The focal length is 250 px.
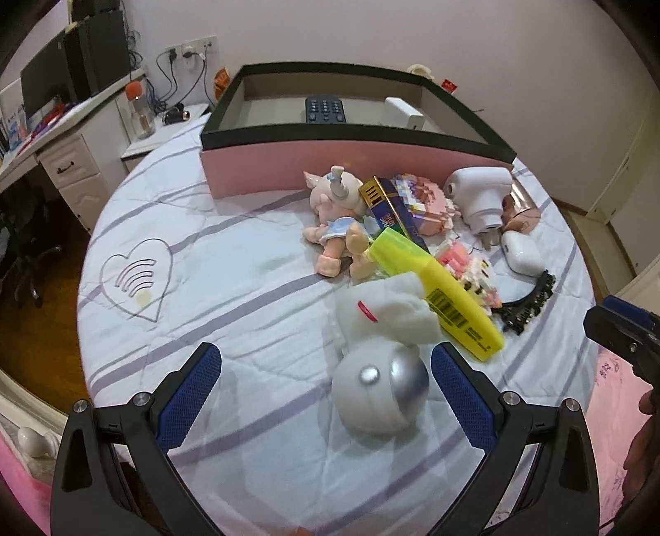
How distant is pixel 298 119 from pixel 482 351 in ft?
0.969

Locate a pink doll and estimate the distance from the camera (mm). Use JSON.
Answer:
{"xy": [338, 219], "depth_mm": 159}

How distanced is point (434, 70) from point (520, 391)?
132.8 centimetres

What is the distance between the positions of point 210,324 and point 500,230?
0.789 feet

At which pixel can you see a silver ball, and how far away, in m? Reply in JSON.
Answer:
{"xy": [380, 392], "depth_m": 0.085}

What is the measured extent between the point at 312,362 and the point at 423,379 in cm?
5.8

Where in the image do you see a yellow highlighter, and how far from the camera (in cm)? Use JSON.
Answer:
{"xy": [446, 297], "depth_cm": 12.8}

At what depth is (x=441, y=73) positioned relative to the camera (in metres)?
0.851

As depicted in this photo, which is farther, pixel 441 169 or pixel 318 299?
pixel 441 169

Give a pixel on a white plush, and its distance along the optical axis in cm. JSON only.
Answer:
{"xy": [392, 313], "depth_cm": 10.0}

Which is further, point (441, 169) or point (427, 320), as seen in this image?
point (441, 169)

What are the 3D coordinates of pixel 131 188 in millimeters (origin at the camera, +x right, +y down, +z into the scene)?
(-189, -81, 188)

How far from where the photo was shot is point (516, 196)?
0.583 feet

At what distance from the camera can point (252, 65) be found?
0.857 ft

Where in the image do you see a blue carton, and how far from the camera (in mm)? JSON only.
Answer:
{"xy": [388, 206], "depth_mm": 147}

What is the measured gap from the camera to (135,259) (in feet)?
0.484

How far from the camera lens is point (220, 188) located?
0.180 meters

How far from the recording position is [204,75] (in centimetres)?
79.4

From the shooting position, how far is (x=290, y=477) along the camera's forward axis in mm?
92

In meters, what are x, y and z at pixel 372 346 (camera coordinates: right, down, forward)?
(0.020, 0.031, 0.100)

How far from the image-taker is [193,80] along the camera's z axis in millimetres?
796
